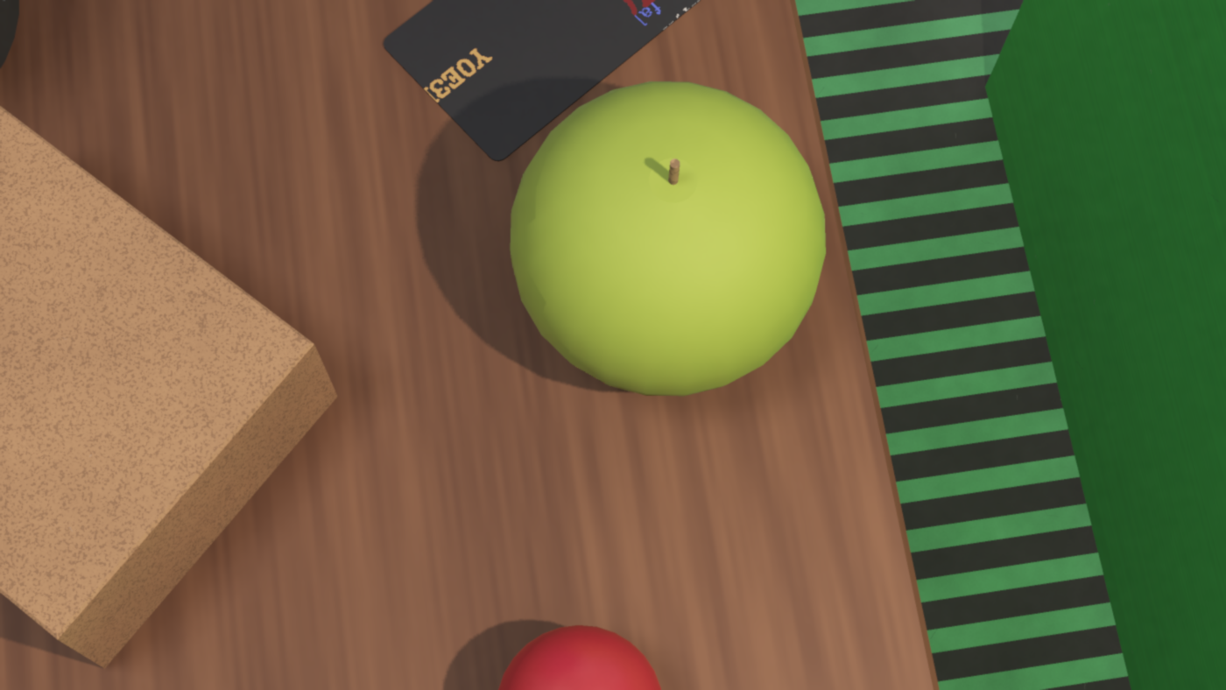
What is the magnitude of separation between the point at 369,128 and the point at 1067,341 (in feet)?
2.71

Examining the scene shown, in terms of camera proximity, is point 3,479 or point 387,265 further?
point 387,265

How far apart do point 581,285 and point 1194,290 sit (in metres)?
0.66

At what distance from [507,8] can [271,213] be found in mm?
95

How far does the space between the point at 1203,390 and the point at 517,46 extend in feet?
2.00

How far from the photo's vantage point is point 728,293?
456 millimetres

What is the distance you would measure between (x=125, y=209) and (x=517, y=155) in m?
0.12

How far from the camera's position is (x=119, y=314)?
0.47 meters

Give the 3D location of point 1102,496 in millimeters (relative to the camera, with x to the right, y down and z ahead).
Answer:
(331, 103, 1242)

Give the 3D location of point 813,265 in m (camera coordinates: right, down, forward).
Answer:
(0.052, -0.020, 0.474)

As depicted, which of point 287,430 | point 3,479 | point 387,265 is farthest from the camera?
point 387,265

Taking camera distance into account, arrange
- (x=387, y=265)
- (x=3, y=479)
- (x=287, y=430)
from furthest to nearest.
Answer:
(x=387, y=265) > (x=287, y=430) > (x=3, y=479)

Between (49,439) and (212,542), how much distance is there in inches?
2.33

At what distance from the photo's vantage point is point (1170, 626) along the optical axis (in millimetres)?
1143

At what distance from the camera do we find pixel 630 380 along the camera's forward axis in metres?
0.48

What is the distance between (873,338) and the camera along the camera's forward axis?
1.32m

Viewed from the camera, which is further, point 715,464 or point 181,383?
point 715,464

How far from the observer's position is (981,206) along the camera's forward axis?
1.35 metres

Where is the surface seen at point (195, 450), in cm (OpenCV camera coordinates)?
(-10.5, 2.7, 46.3)

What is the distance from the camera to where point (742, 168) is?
45.9cm

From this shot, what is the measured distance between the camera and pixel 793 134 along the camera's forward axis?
54.5 centimetres

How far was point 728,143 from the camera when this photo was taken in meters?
0.46
